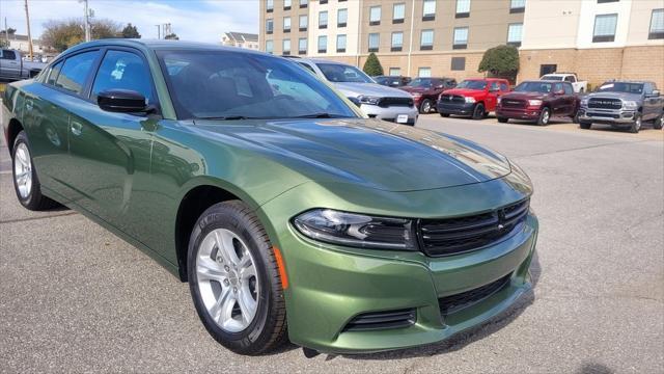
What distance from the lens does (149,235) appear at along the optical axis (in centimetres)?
303

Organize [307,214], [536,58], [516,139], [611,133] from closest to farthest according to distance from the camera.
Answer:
[307,214] < [516,139] < [611,133] < [536,58]

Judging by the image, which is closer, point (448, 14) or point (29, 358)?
point (29, 358)

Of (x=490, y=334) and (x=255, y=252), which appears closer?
(x=255, y=252)

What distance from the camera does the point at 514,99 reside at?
19.6 meters

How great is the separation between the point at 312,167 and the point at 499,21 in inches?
1805

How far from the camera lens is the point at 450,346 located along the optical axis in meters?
2.79

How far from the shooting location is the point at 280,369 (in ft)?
8.13

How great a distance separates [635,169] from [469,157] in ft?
25.9

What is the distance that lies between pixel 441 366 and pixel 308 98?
2.09 meters

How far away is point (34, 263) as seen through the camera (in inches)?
142

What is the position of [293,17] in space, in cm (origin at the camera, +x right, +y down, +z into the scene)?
(-486, -2120, 6381)

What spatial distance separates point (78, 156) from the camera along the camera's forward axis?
3.68 meters

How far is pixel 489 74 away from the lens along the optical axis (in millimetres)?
43000

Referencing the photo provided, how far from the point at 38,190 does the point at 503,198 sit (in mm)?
4024

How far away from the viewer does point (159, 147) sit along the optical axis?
2885 millimetres

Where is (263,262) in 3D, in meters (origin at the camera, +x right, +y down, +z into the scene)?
(-0.31, 0.34, 2.28)

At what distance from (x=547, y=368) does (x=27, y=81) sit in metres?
5.13

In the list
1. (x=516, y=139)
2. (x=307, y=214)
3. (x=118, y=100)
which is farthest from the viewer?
(x=516, y=139)

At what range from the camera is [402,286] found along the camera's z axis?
2.12 m

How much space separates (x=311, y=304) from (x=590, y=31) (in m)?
41.6

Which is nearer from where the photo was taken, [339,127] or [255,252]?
[255,252]

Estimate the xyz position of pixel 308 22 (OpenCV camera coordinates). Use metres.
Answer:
(-2.82, -19.89, 61.75)
